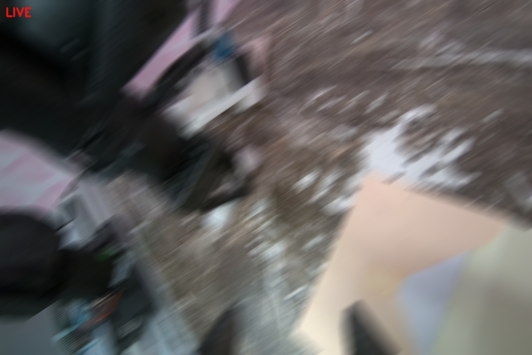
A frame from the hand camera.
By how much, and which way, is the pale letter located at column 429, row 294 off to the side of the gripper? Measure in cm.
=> right 10.9 cm
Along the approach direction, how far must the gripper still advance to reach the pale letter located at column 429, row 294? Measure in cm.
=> roughly 4.3 cm
